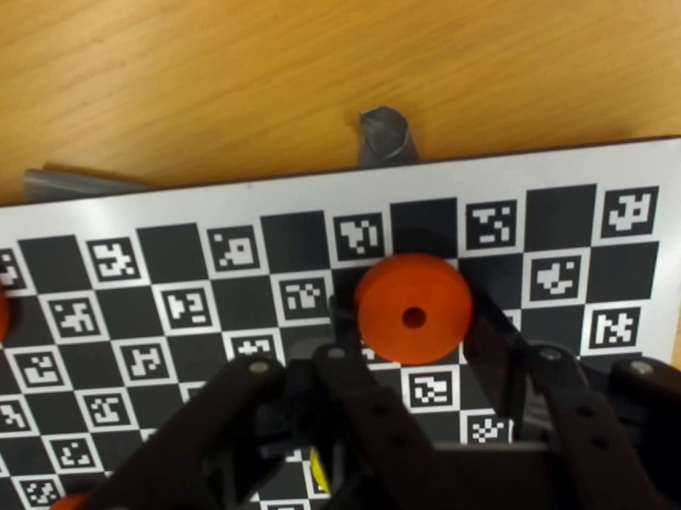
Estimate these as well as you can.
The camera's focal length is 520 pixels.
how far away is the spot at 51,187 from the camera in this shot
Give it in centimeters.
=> 16.9
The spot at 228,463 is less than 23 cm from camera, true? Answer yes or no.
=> Yes.
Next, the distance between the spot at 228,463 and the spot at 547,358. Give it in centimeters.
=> 7.7
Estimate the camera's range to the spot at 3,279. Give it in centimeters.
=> 17.0
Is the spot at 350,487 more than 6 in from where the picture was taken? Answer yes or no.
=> No.
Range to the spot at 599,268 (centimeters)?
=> 16.6
